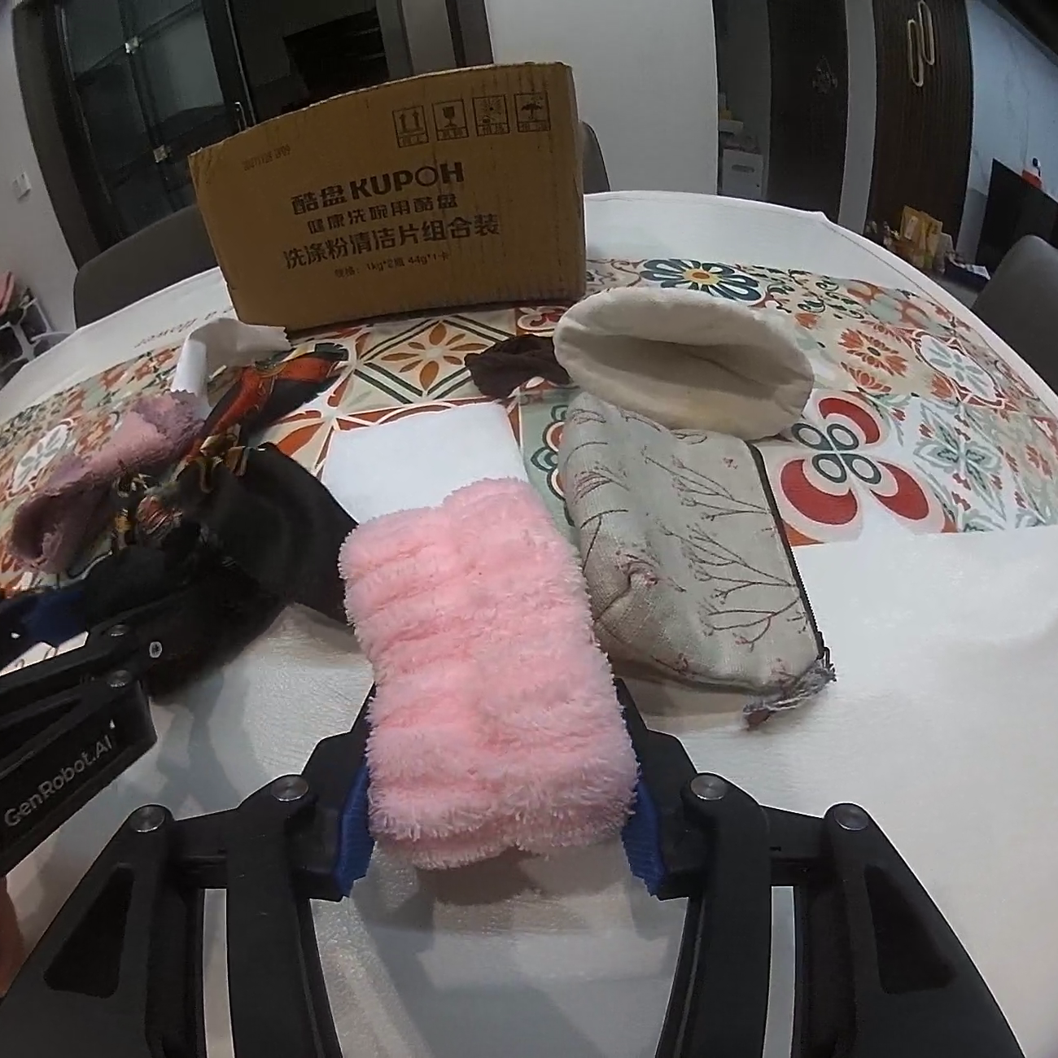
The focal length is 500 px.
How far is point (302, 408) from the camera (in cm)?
24.1
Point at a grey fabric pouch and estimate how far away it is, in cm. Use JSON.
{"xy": [690, 570], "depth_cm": 13.2}
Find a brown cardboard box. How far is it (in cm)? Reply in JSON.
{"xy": [432, 189], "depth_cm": 21.9}
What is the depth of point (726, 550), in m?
0.14
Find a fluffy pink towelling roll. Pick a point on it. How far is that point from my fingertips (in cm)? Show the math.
Where the fingertips would meet: pixel (501, 699), depth ≈ 12.9 cm
Fluffy pink towelling roll: pixel (500, 744), depth ≈ 8.6 cm
Ahead = object depth - fingertip depth = 8.6 - 12.9 = -4.3 cm
Right of the fingertips ≈ -0.1 cm
Down from the fingertips ≈ -0.4 cm
Total distance = sqrt(ahead^2 + right^2 + down^2) = sqrt((-4.3)^2 + (-0.1)^2 + (-0.4)^2) = 4.3 cm
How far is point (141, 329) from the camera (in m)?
0.45
